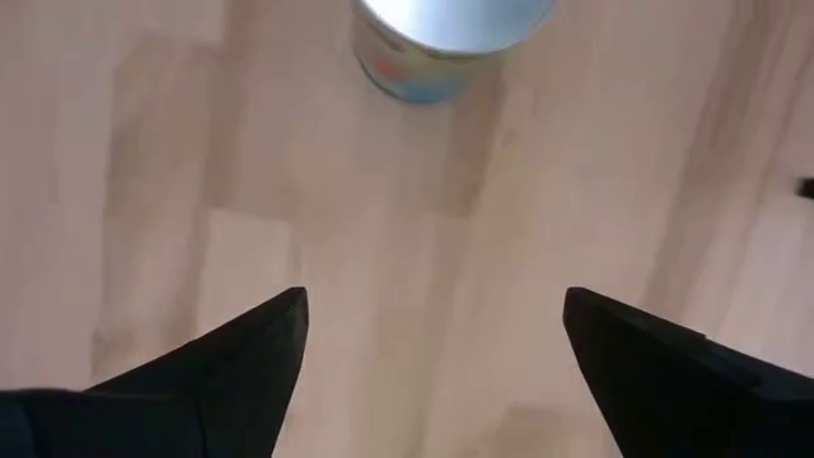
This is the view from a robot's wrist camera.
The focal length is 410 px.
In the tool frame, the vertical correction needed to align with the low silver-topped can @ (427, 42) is 6 centimeters up.
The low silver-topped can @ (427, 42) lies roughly 7 centimeters from the fingertips.
